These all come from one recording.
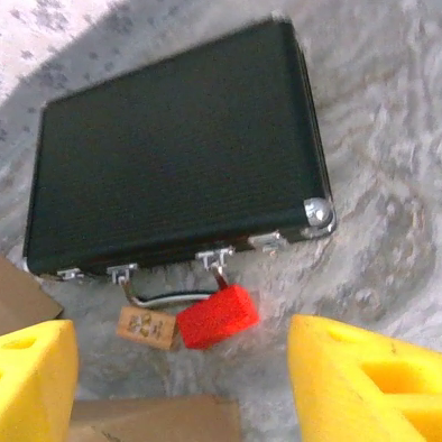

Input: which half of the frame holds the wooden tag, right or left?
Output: left
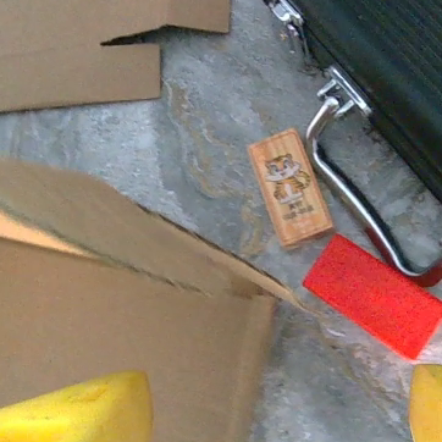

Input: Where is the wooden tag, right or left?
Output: right
